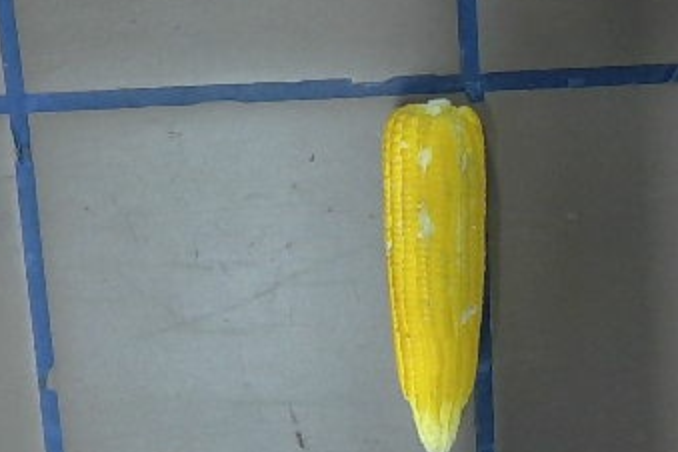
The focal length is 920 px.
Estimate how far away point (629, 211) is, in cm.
48.6
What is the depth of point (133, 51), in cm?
47.8
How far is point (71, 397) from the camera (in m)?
0.51
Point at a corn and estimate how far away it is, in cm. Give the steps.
Pixel: (437, 171)
Opposite edges: (388, 279), (482, 276)
Span in pixels = √((482 − 388)² + (279 − 276)²) = 94 px
Actual span ≈ 4.6 cm
Depth = focal length × actual span ÷ span in pixels = 920 × 4.6 ÷ 94 = 45.0 cm
